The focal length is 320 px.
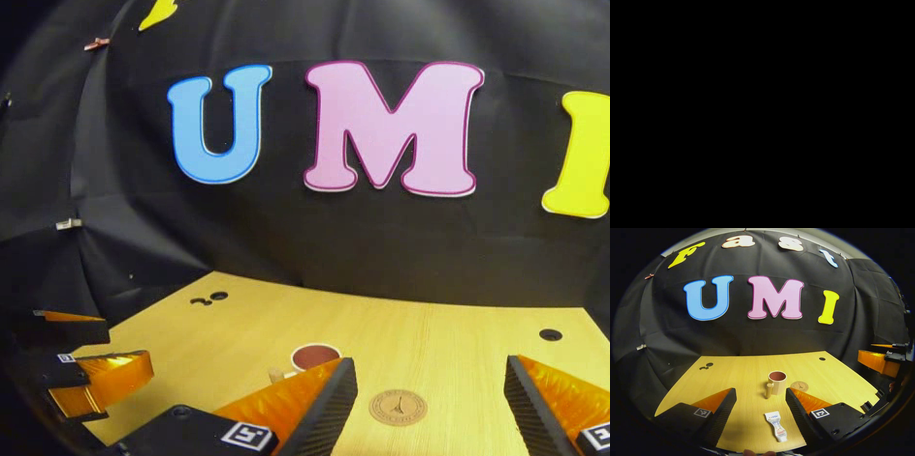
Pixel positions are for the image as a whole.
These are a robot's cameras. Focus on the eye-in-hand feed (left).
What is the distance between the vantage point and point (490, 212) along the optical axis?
54.6 cm

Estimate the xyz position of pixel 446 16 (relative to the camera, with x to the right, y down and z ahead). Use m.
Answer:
(0.231, -0.490, 0.443)

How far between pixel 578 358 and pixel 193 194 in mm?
997

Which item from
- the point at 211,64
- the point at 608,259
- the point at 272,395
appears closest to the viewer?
the point at 272,395

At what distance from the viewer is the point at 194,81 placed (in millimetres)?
699

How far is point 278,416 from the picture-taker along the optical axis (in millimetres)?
99

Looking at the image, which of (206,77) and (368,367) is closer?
(368,367)

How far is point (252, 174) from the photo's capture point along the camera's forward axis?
729 millimetres

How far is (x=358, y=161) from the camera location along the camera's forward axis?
2.039ft

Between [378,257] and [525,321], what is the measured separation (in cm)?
37.6

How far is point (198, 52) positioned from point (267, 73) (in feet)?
0.828

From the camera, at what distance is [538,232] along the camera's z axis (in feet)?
1.676

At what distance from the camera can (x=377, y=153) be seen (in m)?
0.597

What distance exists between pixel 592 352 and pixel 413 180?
549 millimetres

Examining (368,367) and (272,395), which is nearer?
(272,395)

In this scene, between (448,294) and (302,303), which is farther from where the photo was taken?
(302,303)

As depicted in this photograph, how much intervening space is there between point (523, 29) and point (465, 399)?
0.788m

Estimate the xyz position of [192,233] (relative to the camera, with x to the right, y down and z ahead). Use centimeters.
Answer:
(-34.1, 2.1, 88.9)

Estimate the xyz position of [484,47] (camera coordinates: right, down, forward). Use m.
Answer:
(0.309, -0.410, 0.437)

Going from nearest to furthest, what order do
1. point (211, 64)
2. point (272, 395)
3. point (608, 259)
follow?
point (272, 395)
point (608, 259)
point (211, 64)

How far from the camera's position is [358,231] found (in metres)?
0.677

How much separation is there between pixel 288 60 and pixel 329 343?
0.676 m

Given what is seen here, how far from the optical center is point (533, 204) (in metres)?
0.500
